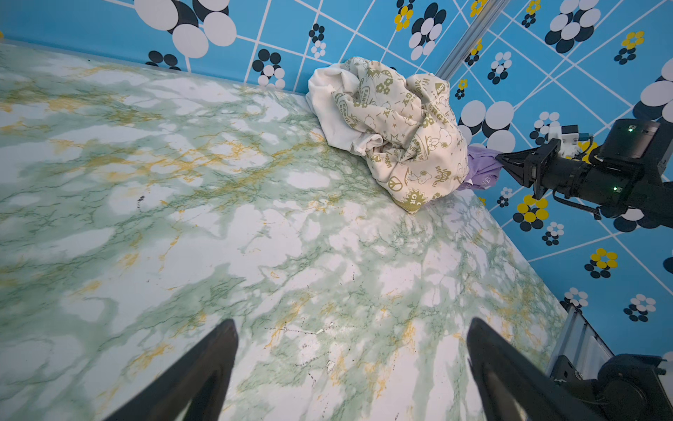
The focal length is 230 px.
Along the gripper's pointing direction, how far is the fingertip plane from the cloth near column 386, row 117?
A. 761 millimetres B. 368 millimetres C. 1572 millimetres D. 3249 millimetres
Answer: B.
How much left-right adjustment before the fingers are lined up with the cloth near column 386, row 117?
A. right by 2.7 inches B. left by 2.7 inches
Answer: A.
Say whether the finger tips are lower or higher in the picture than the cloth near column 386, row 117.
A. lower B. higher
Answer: A.
